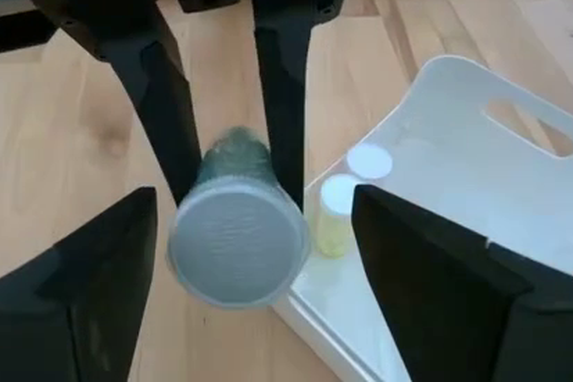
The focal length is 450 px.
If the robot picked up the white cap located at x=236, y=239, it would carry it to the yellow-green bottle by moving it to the right in the frame.
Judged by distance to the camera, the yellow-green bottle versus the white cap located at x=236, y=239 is farther.
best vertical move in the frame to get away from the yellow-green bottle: up
